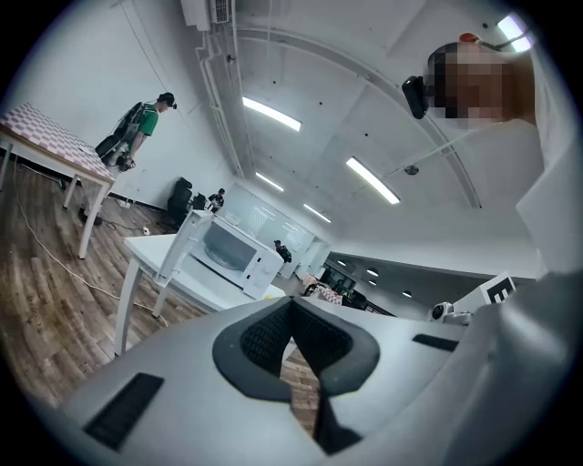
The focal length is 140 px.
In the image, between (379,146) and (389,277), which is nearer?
(379,146)

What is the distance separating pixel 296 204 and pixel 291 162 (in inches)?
72.39

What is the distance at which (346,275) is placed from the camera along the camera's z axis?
18.901ft

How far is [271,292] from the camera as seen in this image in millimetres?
953

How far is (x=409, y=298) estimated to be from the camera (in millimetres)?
4649

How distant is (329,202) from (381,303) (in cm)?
531.8

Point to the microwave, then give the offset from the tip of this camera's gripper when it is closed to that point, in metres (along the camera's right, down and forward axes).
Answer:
[235, 252], offset (-0.333, 0.076, 0.671)

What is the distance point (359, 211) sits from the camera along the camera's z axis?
15.874 ft

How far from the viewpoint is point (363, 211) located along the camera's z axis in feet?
15.313

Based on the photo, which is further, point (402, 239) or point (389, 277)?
point (389, 277)

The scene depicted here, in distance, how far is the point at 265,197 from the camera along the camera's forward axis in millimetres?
5789

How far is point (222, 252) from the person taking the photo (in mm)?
796

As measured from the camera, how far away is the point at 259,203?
19.057ft

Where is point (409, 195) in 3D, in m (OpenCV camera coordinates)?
(2.909, -0.874, 2.694)

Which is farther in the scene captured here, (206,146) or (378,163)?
(206,146)

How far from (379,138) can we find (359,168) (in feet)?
3.014

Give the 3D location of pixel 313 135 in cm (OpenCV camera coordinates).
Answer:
(58.2, -236.9, 297.7)

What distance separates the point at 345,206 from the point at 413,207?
2.497m
